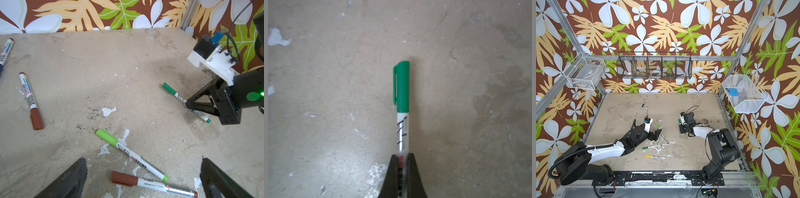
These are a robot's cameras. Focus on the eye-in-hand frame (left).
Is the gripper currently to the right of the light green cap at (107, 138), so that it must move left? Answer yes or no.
yes

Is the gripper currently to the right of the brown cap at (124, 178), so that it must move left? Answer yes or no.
yes

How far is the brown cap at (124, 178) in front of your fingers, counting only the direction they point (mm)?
around 49 mm

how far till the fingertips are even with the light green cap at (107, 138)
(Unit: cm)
around 9.7 cm

